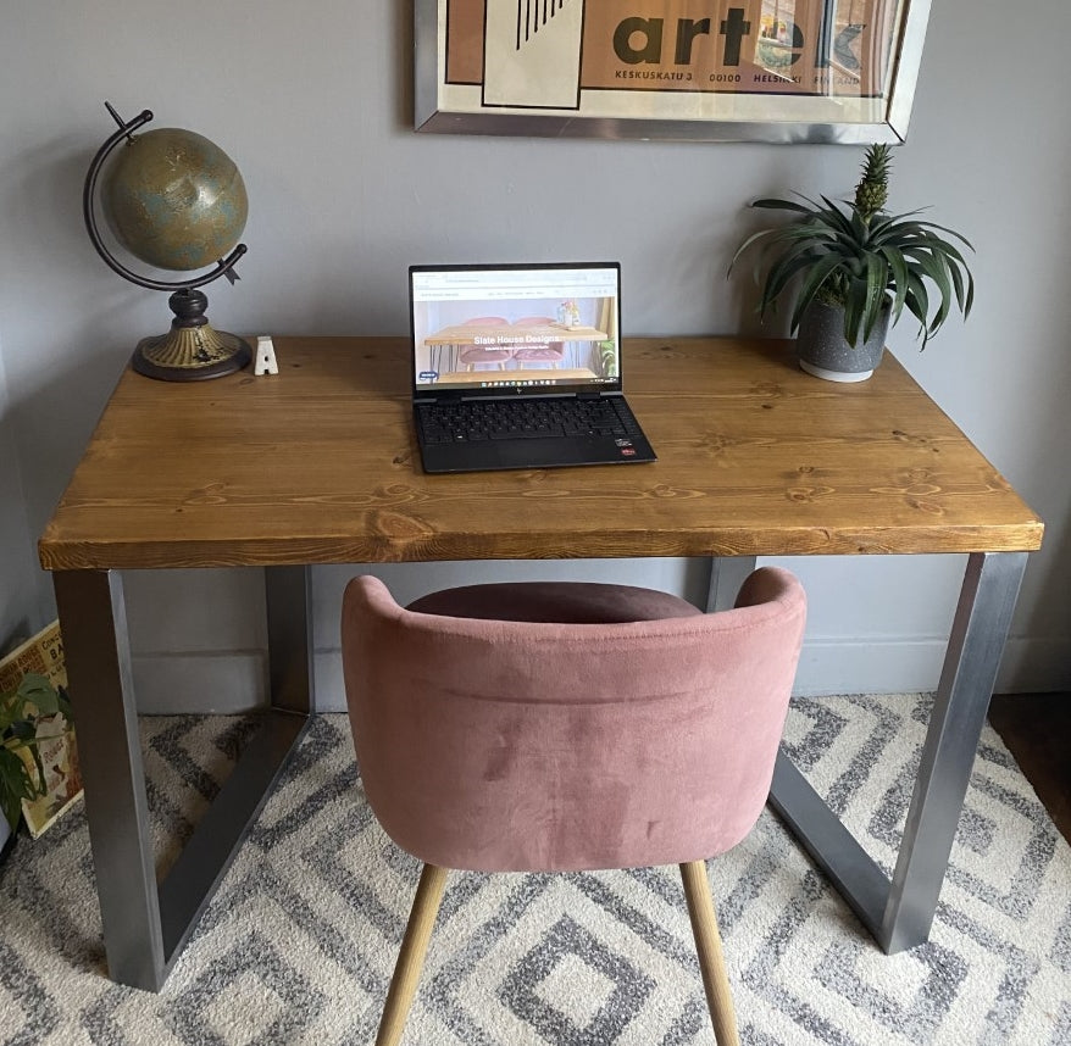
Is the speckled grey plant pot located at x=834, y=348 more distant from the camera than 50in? yes
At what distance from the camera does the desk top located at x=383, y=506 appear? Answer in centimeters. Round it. about 221cm
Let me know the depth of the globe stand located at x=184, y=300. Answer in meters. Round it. about 2.47m
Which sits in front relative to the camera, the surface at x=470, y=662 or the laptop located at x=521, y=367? the surface at x=470, y=662
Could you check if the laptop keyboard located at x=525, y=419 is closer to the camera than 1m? no
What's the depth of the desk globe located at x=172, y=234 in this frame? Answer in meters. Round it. about 2.38m
